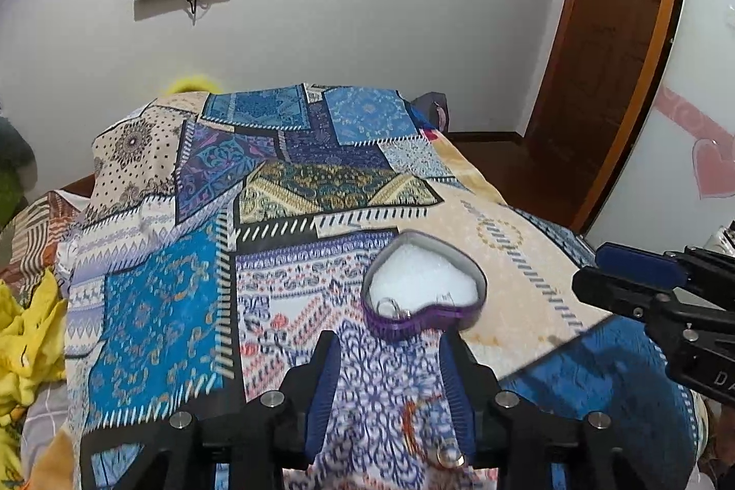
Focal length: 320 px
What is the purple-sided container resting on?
The purple-sided container is resting on a patterned bedspread.
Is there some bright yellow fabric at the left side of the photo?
Yes, there is bright yellow fabric at the left side.
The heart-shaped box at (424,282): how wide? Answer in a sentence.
I'd estimate 4.0 in.
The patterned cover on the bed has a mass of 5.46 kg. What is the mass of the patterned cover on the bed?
The patterned cover on the bed has a mass of 5.46 kg.
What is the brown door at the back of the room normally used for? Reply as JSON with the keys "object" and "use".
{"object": "door", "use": "closing off or giving access to a room"}
